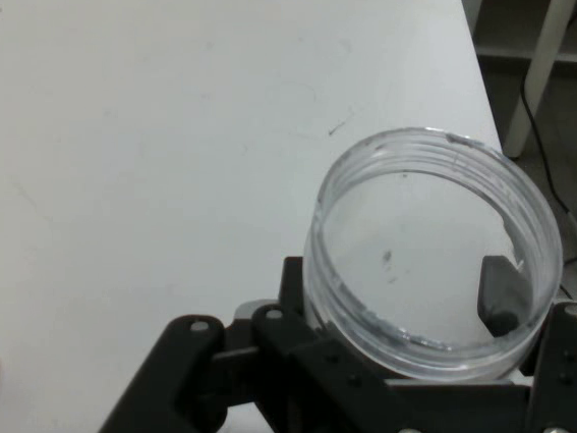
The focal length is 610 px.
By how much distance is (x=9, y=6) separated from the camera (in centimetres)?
66.7

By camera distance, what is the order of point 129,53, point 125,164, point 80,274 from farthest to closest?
point 129,53, point 125,164, point 80,274

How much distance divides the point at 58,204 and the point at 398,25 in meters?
0.394

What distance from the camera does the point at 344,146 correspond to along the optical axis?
531mm

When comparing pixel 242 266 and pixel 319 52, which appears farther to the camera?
pixel 319 52

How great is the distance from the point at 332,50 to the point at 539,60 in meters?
0.678

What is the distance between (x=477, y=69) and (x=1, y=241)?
1.492 feet

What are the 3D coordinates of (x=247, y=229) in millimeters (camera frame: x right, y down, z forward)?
(-31, 10, 466)

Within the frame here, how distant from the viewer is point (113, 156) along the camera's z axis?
516 mm

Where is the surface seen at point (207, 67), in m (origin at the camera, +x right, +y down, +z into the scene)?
(-0.079, -0.145, 0.601)

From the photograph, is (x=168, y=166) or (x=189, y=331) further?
(x=168, y=166)

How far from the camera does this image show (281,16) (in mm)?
665

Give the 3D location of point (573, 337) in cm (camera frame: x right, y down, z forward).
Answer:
(6.0, 2.6, 13.1)

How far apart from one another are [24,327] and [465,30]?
0.512 metres

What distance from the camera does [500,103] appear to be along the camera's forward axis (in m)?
1.439

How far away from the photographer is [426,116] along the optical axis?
55.8cm

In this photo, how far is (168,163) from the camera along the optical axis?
51.2cm

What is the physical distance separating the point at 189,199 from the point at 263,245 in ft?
0.243

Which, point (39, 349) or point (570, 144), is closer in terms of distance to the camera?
point (39, 349)

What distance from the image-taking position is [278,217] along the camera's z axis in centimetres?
47.4

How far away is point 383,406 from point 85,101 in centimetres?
52.1

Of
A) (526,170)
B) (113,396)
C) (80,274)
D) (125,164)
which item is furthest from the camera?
(526,170)

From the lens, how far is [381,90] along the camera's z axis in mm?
583
